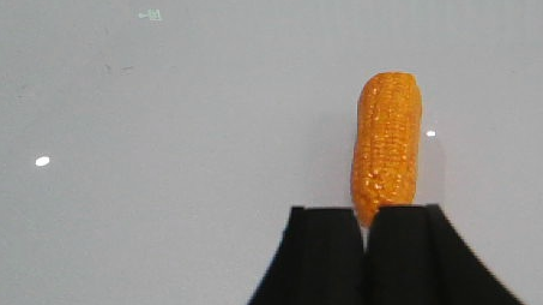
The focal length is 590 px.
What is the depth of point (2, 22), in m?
0.689
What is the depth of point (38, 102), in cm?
51.5
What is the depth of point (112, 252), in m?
0.350
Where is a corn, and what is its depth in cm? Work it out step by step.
Location: (385, 143)
Opposite edges: (353, 147), (419, 153)
Span in the image = √((419 - 353)² + (153 - 147)²) = 66 px
Real span ≈ 4.0 cm
Depth = focal length · real span / span in the image = 590 · 4.0 / 66 = 35.8 cm
